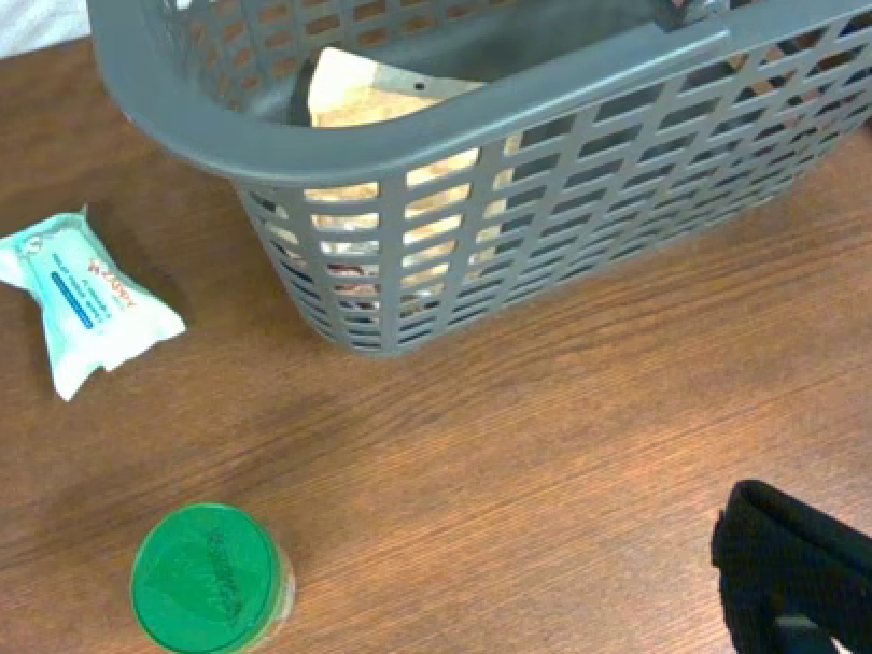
sideways move to the basket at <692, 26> (centimetres): right: 9.2
the wipes packet at <108, 319> fingertip range (centimetres): 38.5
the green-lidded jar lateral displacement from the gripper axis (centimetres): left: 7.5
Up or down in image to aim the fingers at the green-lidded jar: down
